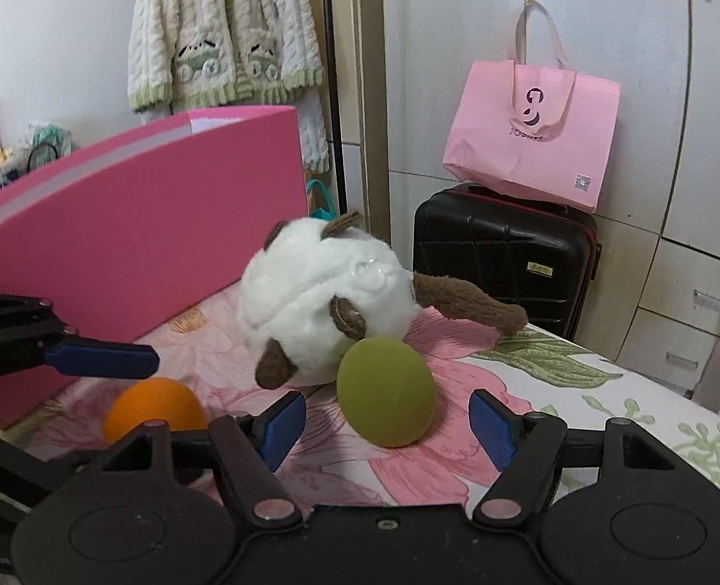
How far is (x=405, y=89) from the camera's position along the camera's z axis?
0.840 metres

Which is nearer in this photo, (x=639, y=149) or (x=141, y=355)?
(x=141, y=355)

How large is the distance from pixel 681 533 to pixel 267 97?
3.740ft

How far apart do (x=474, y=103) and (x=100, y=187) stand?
69.7 centimetres

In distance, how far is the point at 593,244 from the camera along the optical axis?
0.616m

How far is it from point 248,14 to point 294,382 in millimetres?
1073

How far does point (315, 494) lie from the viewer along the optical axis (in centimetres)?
13.4

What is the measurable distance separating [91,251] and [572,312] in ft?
2.342

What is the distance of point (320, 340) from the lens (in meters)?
0.148

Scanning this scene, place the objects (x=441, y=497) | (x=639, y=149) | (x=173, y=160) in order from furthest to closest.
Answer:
(x=639, y=149), (x=173, y=160), (x=441, y=497)

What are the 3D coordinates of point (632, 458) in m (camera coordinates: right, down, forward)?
(0.063, 0.039, 0.067)

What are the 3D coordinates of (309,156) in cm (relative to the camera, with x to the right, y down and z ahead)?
(-16.7, -44.0, 118.3)

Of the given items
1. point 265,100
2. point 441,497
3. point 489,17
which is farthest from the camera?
point 265,100

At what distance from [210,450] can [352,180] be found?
3.979 ft

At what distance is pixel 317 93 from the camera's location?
3.554ft

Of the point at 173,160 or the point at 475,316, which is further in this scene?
the point at 173,160

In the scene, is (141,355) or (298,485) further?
(141,355)

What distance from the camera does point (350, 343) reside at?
0.152 meters

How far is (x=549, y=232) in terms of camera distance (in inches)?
23.89

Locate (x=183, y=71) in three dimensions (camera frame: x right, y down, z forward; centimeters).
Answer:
(-45.9, -56.5, 78.8)

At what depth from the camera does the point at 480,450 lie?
14.4cm

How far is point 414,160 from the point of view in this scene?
0.925 metres

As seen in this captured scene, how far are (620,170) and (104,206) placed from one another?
2.733 ft
